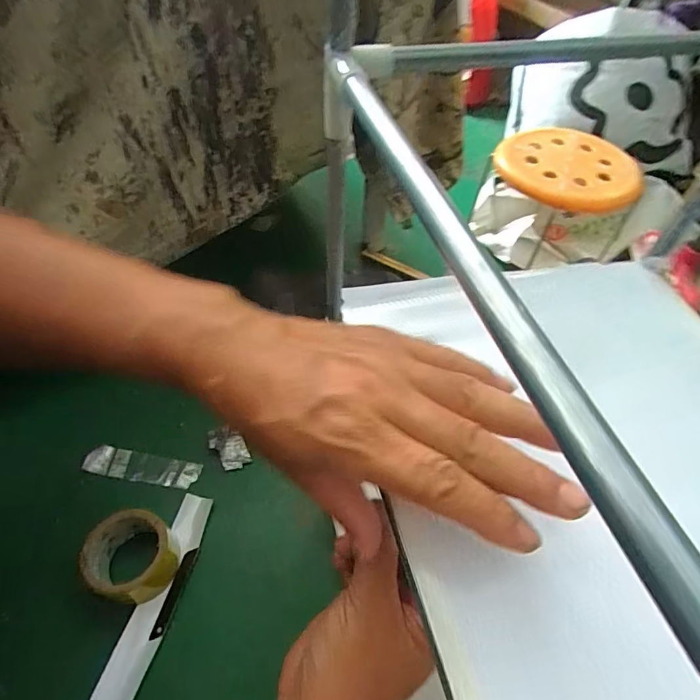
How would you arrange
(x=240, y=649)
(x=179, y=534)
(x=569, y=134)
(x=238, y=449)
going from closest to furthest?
(x=240, y=649) → (x=179, y=534) → (x=238, y=449) → (x=569, y=134)

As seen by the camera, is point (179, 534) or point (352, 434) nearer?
point (352, 434)

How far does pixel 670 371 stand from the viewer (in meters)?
0.317

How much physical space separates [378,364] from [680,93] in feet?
3.413

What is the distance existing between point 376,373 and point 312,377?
0.097 feet

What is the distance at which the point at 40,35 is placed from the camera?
1.383ft

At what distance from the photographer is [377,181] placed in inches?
31.02

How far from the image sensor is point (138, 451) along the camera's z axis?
0.657m

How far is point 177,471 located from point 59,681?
0.273m

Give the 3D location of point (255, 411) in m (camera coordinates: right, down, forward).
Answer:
(-0.044, 0.029, 0.210)

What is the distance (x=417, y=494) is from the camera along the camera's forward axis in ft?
0.610

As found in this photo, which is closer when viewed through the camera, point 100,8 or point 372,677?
point 372,677

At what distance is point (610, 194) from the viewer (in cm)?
70.2

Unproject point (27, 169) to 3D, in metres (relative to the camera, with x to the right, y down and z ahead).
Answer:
(-0.354, -0.198, 0.494)

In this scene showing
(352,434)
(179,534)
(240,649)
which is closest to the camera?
(352,434)

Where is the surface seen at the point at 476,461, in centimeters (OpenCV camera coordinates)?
(5.4, 4.7, 19.0)

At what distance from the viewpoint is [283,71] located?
56.7 cm

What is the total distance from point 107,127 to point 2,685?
659 millimetres

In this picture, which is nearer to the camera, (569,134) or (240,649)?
(240,649)

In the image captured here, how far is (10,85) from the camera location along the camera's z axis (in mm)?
438

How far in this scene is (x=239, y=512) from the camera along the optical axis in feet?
1.986

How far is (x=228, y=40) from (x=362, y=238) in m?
0.470

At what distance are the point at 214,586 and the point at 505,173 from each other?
76.1 centimetres
